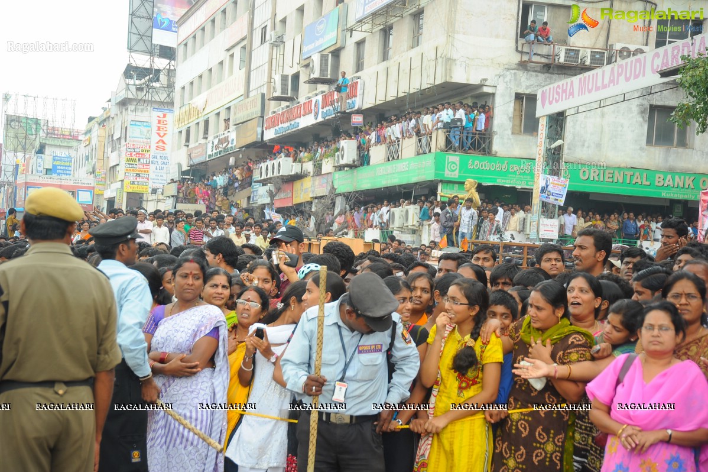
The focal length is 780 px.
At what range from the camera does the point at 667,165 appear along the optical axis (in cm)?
2617

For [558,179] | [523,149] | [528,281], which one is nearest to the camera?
[528,281]

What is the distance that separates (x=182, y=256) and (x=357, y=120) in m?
25.2

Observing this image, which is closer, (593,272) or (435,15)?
(593,272)

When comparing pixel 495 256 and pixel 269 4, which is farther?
pixel 269 4

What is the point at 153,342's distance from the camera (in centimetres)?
503

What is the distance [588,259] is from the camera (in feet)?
24.1

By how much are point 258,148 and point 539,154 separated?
24.3m

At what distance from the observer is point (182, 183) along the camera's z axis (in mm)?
46844

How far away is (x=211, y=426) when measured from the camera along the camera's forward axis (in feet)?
16.5

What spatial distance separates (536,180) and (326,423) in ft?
54.4

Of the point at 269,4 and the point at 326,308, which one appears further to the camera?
the point at 269,4

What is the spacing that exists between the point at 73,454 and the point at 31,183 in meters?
52.6

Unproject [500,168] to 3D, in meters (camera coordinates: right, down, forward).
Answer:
(4.67, -2.14, 24.97)

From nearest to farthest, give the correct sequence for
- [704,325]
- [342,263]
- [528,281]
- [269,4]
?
[704,325] → [528,281] → [342,263] → [269,4]

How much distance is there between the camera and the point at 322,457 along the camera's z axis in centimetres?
466

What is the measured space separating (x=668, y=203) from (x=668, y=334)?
2437cm

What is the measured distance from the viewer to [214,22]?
51594mm

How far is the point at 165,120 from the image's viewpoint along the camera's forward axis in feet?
124

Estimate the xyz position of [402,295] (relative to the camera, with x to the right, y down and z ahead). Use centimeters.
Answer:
(36, 44, 579)

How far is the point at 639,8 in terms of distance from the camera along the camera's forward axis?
26.3 metres

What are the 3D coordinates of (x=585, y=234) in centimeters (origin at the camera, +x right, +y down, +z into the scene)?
(221, -1, 748)

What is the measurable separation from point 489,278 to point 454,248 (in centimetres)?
580
